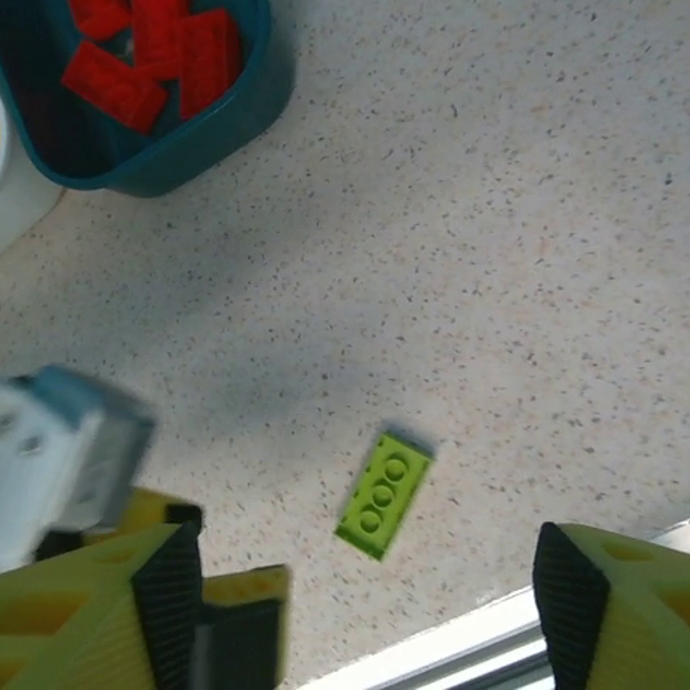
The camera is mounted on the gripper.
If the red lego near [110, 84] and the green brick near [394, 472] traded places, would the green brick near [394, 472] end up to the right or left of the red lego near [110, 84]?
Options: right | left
left
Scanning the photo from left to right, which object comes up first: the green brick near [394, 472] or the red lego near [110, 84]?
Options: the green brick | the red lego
the red lego
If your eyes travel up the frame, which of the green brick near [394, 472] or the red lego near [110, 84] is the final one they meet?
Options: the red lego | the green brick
the red lego
